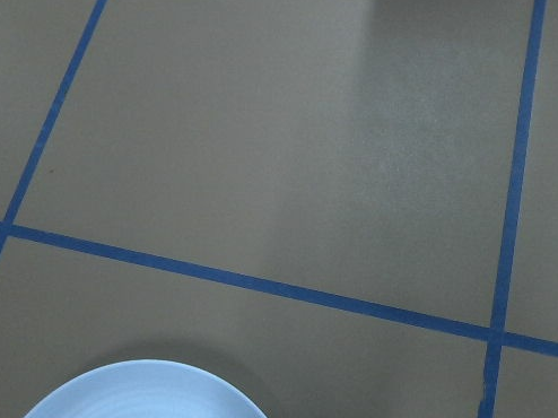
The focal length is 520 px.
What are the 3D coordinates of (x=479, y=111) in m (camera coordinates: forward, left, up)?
(0.422, -0.164, 0.080)

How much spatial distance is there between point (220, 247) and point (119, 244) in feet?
0.274

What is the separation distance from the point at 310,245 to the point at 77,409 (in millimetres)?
205

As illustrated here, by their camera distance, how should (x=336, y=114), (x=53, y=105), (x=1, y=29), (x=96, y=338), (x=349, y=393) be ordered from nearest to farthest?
(x=349, y=393) < (x=96, y=338) < (x=336, y=114) < (x=53, y=105) < (x=1, y=29)

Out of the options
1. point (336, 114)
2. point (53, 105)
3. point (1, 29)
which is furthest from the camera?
point (1, 29)

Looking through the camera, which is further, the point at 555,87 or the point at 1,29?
the point at 1,29

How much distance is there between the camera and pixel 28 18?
51.0 cm

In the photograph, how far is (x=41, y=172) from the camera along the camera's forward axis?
456mm

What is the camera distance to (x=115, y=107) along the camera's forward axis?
0.467 metres

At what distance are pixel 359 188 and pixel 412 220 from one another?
0.049 metres

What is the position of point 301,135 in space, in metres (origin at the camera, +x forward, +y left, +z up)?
(0.436, -0.018, 0.062)

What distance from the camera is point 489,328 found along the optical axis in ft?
1.217

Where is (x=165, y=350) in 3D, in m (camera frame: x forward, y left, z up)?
(0.397, 0.086, -0.107)

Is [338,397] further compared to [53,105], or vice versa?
[53,105]

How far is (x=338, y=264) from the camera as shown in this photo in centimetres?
39.9

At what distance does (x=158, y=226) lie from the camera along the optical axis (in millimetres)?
427

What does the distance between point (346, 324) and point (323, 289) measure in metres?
0.031

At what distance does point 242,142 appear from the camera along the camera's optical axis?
1.446 ft

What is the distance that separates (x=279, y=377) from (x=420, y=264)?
0.442 ft

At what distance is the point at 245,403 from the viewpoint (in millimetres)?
355

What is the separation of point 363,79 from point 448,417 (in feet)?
0.899

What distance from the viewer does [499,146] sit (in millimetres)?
410

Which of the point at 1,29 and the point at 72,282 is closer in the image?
the point at 72,282
